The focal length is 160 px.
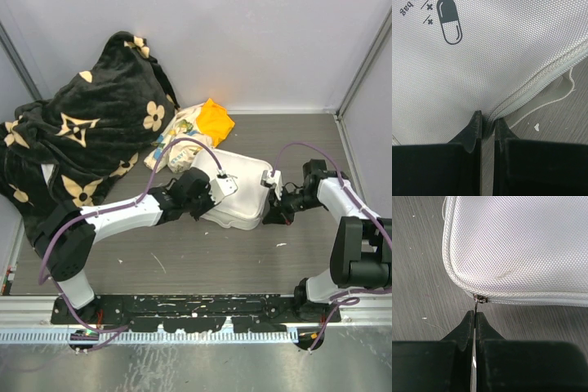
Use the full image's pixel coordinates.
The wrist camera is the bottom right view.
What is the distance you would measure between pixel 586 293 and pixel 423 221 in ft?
0.771

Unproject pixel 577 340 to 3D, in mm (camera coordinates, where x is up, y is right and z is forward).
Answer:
(-56, 106, 201)

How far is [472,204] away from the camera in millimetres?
118

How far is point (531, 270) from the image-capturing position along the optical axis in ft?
0.349

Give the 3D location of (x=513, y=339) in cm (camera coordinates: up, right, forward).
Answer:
(-6.0, 3.1, 21.5)

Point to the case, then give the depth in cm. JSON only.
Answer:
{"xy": [532, 245], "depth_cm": 10.9}

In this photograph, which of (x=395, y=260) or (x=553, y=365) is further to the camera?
(x=395, y=260)

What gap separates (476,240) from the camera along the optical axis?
116mm

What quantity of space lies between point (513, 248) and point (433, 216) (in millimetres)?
179

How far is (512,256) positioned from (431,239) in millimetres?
171

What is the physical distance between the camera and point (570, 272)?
103 millimetres

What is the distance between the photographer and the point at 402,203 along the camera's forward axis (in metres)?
0.242

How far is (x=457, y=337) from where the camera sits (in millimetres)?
84

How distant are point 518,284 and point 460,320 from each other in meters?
0.141

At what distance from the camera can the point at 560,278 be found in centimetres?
10.4

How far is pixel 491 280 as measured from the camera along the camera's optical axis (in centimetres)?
11.2

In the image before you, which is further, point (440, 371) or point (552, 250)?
point (552, 250)
